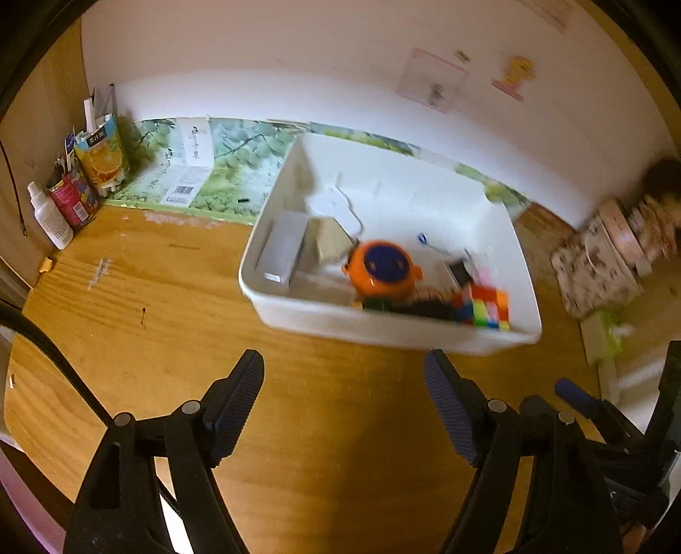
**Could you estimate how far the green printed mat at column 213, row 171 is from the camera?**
35.8cm.

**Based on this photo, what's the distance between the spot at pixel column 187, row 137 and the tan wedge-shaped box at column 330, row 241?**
29.0cm.

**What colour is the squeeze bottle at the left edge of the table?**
White.

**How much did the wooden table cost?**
The photo can't tell me that.

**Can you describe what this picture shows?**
A two-fingered black gripper is held over a wooden table, facing an open container of assorted small items, with a few supplies and papers around it.

